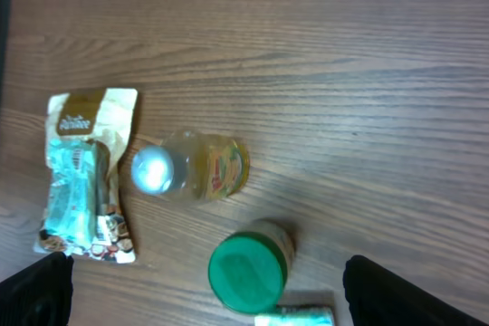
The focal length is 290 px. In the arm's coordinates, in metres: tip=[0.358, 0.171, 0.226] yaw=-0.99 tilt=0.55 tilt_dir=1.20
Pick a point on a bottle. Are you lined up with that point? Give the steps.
Bottle: pixel (188, 170)
Going straight down, the gripper lands at: (290, 198)
Error right in the picture ≈ -0.055 m
Error up in the picture ≈ 0.030 m
Picture right, in the arm's axes = (cos(yaw), sin(yaw)) = (cos(-0.99), sin(-0.99)) = (0.549, -0.836)
Picture up, in the arm's axes = (-sin(yaw), cos(yaw)) = (0.836, 0.549)
Move = error right × picture right + error up × picture up = -0.055 × (0.549, -0.836) + 0.030 × (0.836, 0.549) = (-0.005, 0.062) m
Goal = tip + move = (0.358, 0.171) + (-0.005, 0.062) = (0.353, 0.233) m
Distance to move = √((-0.005)² + 0.062²) = 0.062 m
Lined up (within 0.02 m)? 0.062 ≥ 0.02, so no
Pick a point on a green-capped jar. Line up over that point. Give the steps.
Green-capped jar: pixel (251, 259)
Going straight down, the gripper lands at: (290, 198)
Error right in the picture ≈ -0.023 m
Error up in the picture ≈ -0.044 m
Picture right, in the arm's axes = (cos(yaw), sin(yaw)) = (cos(-0.99), sin(-0.99)) = (0.549, -0.836)
Picture up, in the arm's axes = (-sin(yaw), cos(yaw)) = (0.836, 0.549)
Move = error right × picture right + error up × picture up = -0.023 × (0.549, -0.836) + (-0.044) × (0.836, 0.549) = (-0.049, -0.005) m
Goal = tip + move = (0.358, 0.171) + (-0.049, -0.005) = (0.309, 0.166) m
Distance to move = √((-0.049)² + (-0.005)²) = 0.049 m
Lined up before moving (within 0.02 m)? 0.049 ≥ 0.02, so no
